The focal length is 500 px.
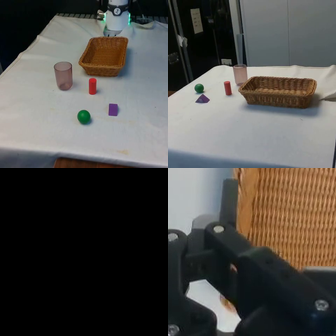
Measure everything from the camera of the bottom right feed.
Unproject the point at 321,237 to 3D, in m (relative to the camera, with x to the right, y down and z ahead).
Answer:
(0.089, -0.018, 0.637)

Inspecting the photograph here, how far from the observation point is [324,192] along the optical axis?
59.3cm

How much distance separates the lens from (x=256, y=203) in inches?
23.69

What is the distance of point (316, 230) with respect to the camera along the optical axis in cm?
63.0

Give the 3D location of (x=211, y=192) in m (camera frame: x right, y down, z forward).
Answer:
(-0.048, -0.072, 0.609)

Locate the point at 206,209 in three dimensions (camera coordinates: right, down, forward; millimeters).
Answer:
(-56, -53, 626)

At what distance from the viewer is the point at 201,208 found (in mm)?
625

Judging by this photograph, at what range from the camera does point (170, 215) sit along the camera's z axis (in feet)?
2.07

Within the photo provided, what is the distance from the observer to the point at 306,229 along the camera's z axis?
2.057ft

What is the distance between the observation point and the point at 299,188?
0.59 metres

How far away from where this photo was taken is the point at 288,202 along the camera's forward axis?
0.60m

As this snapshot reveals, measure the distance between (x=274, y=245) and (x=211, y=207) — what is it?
94 millimetres

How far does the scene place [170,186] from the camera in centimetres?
60.4
